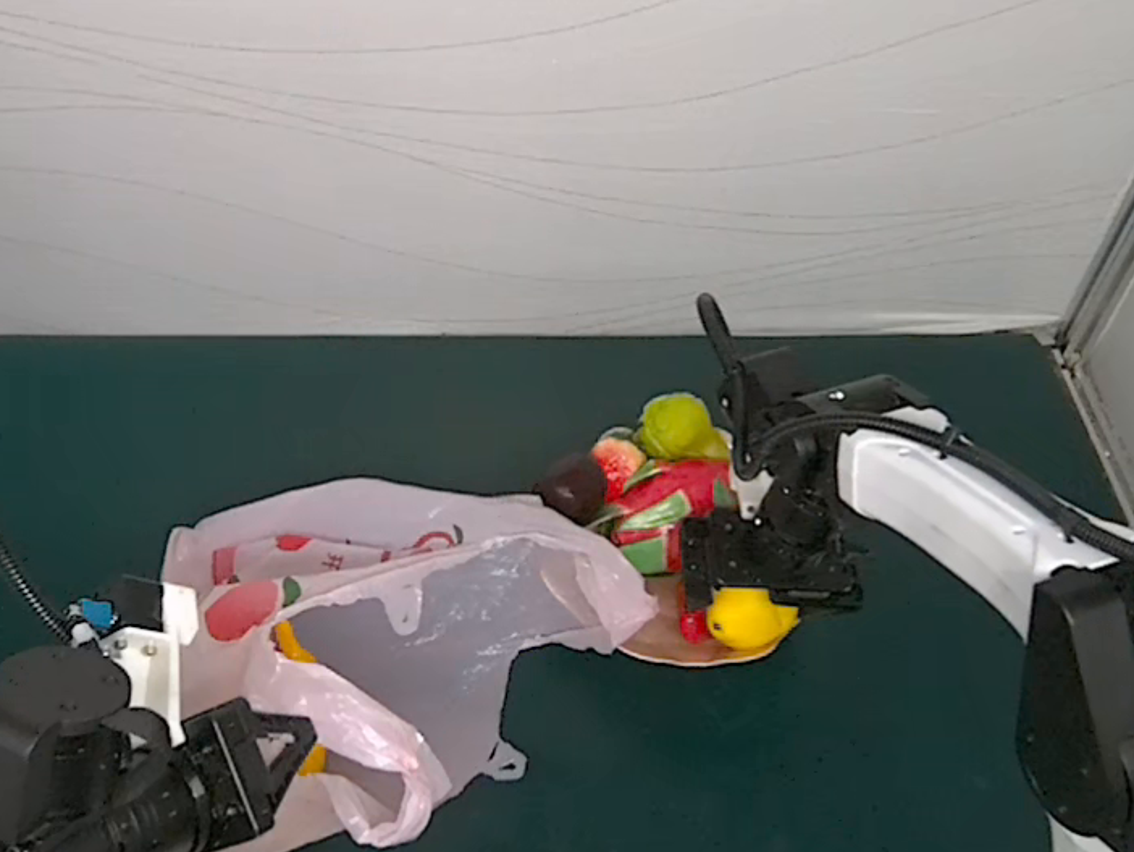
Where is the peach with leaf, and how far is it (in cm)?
(617, 458), 102.3 cm
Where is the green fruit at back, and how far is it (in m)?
(674, 429), 1.032 m
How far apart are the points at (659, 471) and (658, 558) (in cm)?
7.6
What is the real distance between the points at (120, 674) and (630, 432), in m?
0.62
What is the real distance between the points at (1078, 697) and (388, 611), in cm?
40.4
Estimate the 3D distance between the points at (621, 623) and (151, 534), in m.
0.44
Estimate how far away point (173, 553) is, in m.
1.03
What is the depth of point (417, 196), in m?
1.12
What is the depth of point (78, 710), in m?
0.49
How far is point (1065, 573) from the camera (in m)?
0.56
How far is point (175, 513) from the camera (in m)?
1.04
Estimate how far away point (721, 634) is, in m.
0.93
